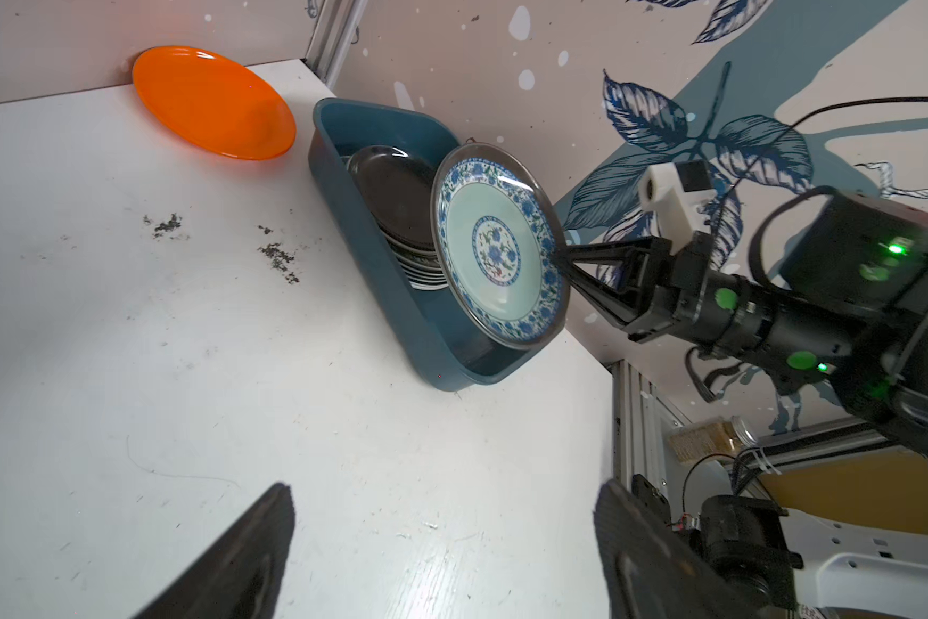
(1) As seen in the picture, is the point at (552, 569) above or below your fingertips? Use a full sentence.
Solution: The point at (552, 569) appears below the fingertips in the picture.
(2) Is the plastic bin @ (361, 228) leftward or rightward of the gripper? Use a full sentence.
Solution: Aligning the TCP with the plastic bin @ (361, 228) requires a shift to the left.
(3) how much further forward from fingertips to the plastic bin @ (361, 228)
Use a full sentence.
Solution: Projected onto the approach axis, the distance from the fingertips to the plastic bin @ (361, 228) comes to 29.6 cm.
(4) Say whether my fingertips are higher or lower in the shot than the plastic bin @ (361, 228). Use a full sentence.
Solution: The fingertips are lower in the shot.
